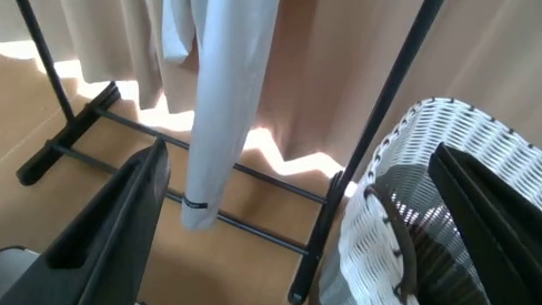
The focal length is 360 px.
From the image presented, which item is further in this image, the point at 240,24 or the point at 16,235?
the point at 16,235

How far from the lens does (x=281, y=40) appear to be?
2.522 ft

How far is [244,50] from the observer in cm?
42.7

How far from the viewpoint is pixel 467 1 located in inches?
23.00

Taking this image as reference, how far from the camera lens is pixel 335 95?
0.829m

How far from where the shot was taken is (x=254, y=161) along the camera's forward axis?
0.988 metres

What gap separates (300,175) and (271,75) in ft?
0.935

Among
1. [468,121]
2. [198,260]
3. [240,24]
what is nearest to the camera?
[240,24]

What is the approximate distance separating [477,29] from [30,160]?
101.7 cm

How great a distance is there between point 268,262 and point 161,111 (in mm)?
530

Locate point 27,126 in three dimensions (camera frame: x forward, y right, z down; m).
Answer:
(0.975, -0.660, -0.069)

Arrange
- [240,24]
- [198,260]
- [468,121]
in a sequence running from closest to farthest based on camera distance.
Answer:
[240,24]
[468,121]
[198,260]

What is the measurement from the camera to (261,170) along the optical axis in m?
0.975

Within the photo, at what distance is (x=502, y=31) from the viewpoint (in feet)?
1.980

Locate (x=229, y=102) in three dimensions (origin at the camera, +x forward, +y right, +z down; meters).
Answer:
(0.479, -0.055, -0.065)

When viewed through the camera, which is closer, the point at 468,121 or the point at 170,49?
the point at 468,121

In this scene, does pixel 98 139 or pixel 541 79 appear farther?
pixel 98 139

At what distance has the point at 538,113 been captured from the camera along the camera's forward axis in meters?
0.702

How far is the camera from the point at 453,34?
2.070 ft

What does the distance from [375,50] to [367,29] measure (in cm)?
4.7

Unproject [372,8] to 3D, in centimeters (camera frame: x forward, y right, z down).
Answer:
(64.5, 18.0, -25.6)

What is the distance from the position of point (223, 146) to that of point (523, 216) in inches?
18.64

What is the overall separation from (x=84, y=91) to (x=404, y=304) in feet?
3.378
